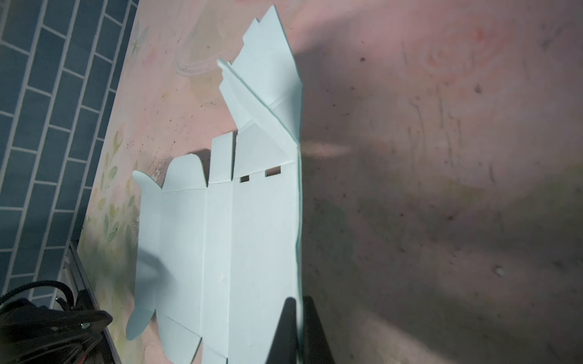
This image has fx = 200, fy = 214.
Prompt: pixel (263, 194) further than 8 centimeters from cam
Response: yes

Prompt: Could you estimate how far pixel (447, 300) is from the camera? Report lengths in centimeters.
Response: about 10.7 centimeters

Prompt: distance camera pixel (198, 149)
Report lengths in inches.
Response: about 10.2 inches

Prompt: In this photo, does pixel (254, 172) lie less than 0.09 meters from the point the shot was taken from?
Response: no

